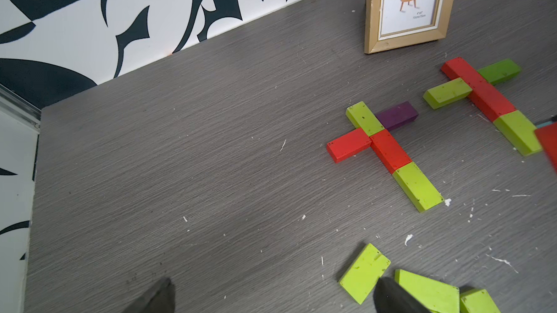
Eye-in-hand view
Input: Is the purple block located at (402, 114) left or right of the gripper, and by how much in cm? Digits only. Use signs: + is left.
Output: -20.3
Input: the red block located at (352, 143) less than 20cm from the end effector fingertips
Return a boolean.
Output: False
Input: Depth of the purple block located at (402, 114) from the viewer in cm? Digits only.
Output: 32.6
